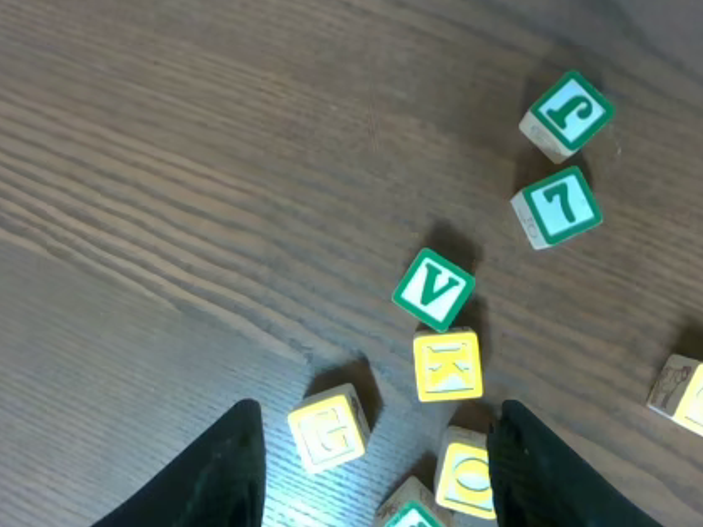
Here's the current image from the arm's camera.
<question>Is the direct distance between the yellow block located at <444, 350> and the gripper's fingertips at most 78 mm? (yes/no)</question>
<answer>No</answer>
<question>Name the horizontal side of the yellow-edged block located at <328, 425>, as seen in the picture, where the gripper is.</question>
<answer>Right</answer>
